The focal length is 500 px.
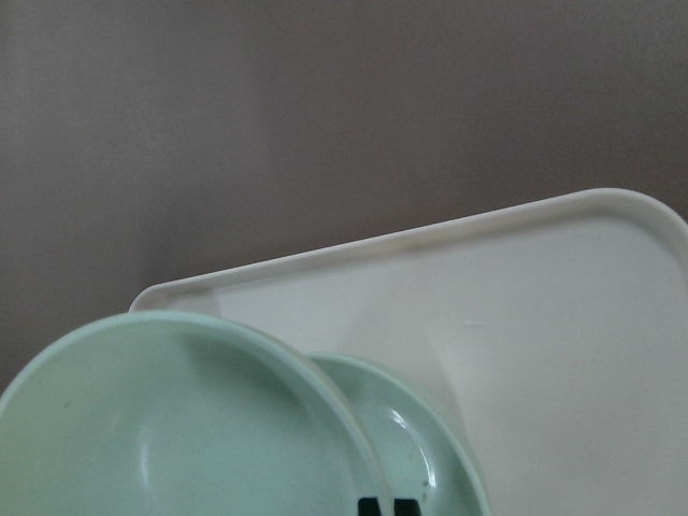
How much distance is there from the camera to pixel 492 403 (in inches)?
8.83

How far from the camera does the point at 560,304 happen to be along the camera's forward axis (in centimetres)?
21.2

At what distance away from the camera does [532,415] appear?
217mm

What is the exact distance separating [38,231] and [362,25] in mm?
279

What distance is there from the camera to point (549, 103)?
0.217 m

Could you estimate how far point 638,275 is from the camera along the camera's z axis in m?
0.199

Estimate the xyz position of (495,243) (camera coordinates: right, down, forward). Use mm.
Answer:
(67, -6, 224)

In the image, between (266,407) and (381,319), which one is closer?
(266,407)

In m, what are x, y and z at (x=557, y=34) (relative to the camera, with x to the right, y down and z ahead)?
(0.092, -0.096, 0.215)

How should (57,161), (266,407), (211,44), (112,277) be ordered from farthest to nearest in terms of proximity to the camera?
(57,161) → (112,277) → (211,44) → (266,407)

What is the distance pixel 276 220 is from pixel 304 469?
136 mm

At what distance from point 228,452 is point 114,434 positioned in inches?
1.80

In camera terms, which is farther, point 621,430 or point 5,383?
point 5,383

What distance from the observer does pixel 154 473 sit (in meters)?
0.196

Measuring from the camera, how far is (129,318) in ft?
0.612

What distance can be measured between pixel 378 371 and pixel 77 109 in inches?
10.99

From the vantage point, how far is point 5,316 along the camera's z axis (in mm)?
382

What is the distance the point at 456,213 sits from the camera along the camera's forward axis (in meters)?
0.234

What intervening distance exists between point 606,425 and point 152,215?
274mm

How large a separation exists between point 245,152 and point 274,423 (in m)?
0.159

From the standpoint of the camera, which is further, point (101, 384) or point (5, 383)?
point (5, 383)

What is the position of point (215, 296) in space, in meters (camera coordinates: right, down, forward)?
(-0.076, 0.023, 0.293)

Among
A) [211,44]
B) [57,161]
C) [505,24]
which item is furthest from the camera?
[57,161]
